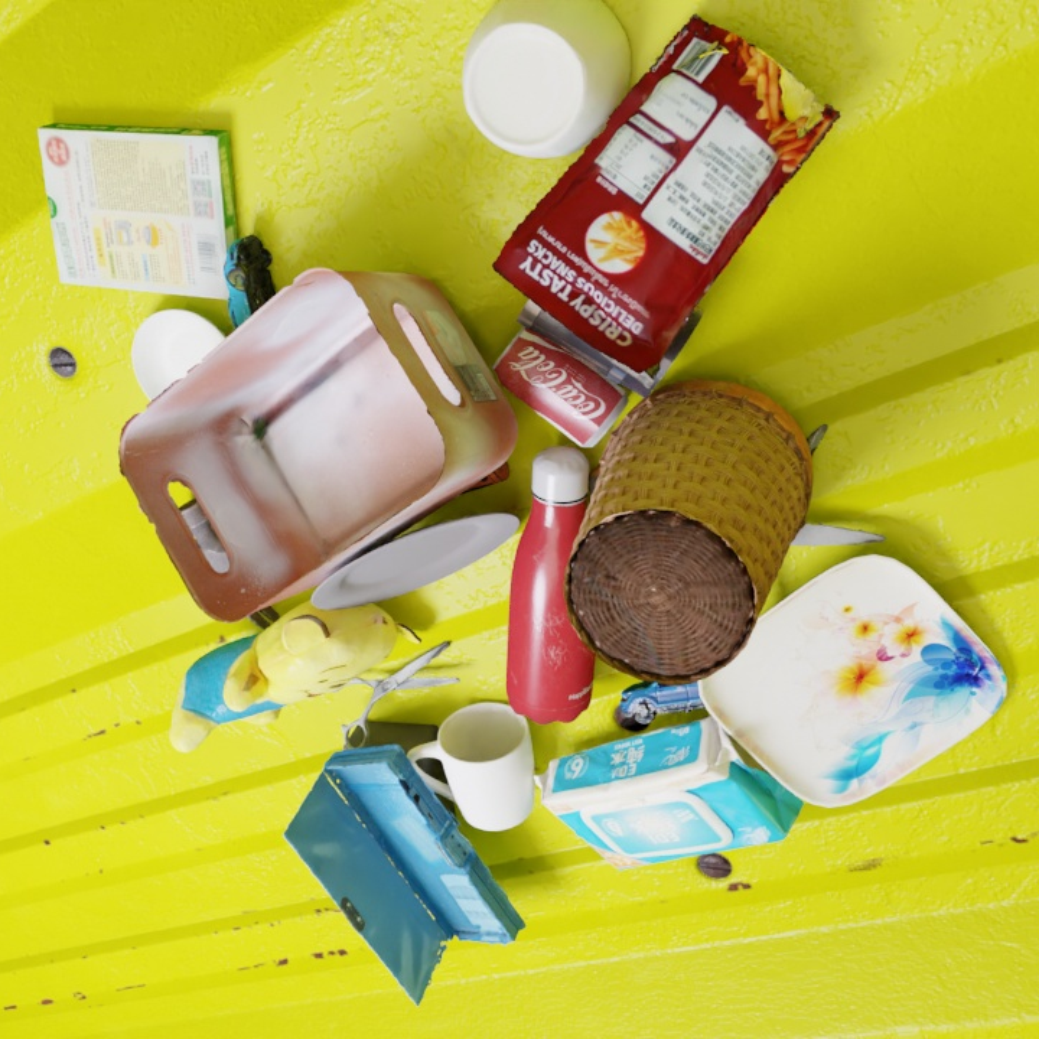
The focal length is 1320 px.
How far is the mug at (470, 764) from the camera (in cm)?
118.8
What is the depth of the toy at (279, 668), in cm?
118.2
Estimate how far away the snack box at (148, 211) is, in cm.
108.7
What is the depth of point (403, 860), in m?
1.145
